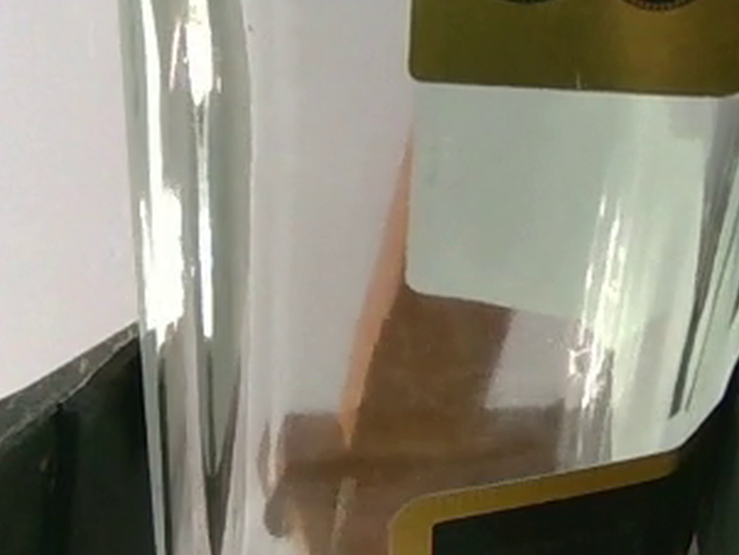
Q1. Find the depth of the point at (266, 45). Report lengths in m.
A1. 0.088 metres

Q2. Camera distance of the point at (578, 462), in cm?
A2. 10.9 centimetres

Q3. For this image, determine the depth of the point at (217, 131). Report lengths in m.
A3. 0.093 metres

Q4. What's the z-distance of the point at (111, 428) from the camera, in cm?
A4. 12.0 centimetres

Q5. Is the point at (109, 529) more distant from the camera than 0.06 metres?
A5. yes

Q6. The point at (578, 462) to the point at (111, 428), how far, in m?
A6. 0.050 metres

